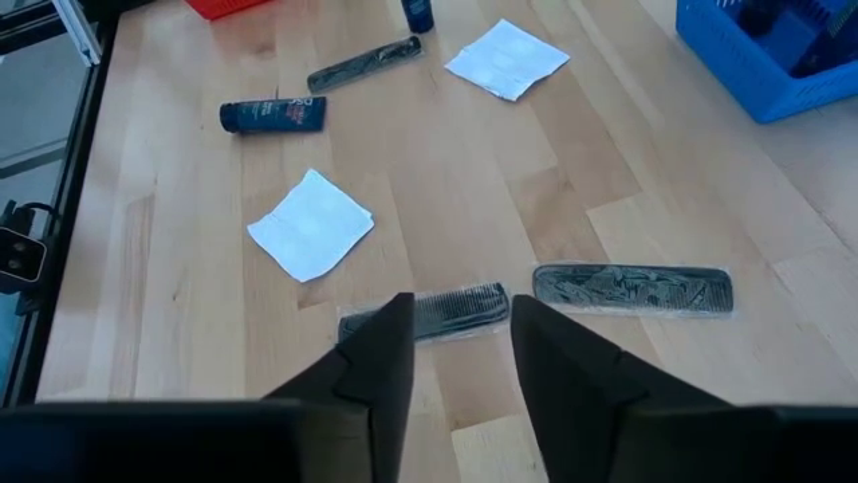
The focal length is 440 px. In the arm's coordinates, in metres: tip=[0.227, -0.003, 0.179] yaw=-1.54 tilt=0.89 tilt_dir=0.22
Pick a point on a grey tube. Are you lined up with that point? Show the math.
Grey tube: pixel (274, 116)
Where the gripper would land if lowered vertically: (511, 414)
Offset right in the image ~ -0.206 m
Offset up in the image ~ 0.276 m
Image right, in the arm's axes = (cos(yaw), sin(yaw)) = (cos(-1.54), sin(-1.54)) = (0.031, -1.000)
Image up, in the arm's axes = (-sin(yaw), cos(yaw)) = (1.000, 0.031)
Move = offset right * image right + offset up * image up = -0.206 * (0.031, -1.000) + 0.276 * (1.000, 0.031) = (0.270, 0.215) m
Target = tip + move = (0.227, -0.003) + (0.270, 0.215) = (0.497, 0.212) m
Length of the move = sqrt(0.270**2 + 0.215**2) = 0.345 m
Lined up (within 0.02 m)? 0.345 >= 0.02, so no
